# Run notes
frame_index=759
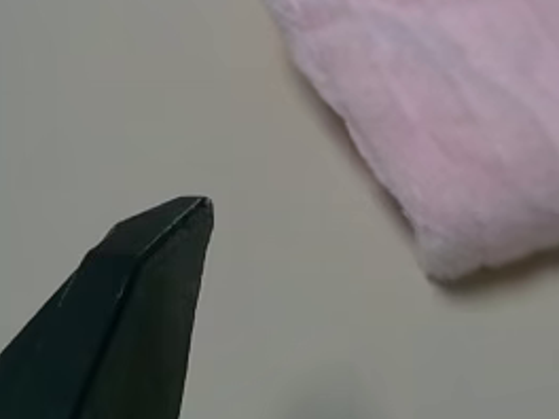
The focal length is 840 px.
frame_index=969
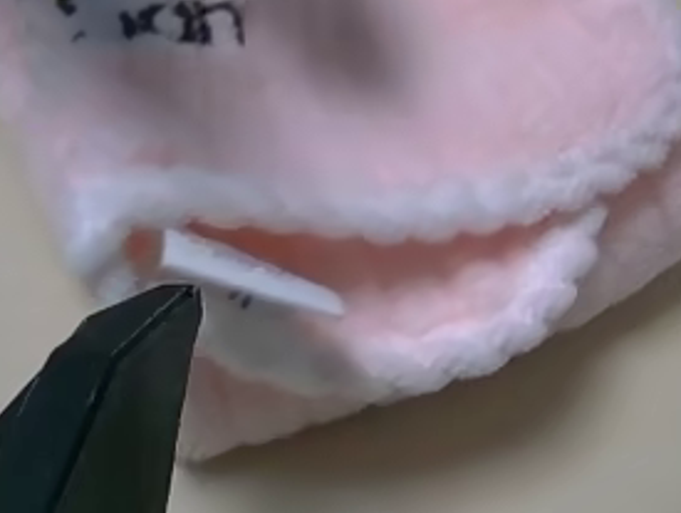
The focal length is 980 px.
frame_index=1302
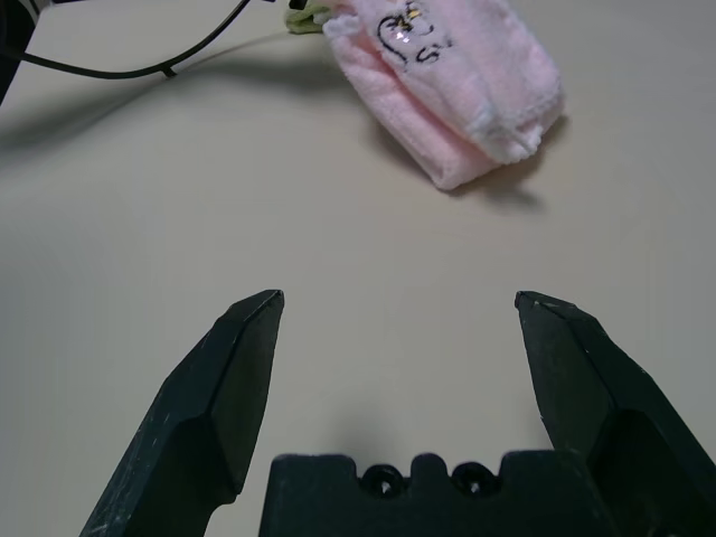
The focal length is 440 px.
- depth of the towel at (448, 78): 232 mm
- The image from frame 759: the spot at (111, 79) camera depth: 232 mm
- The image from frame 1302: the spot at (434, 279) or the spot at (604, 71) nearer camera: the spot at (434, 279)
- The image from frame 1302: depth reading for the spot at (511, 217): 241 mm
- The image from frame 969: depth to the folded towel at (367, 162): 174 mm
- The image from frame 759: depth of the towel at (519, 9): 221 mm
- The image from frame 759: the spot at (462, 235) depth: 185 mm
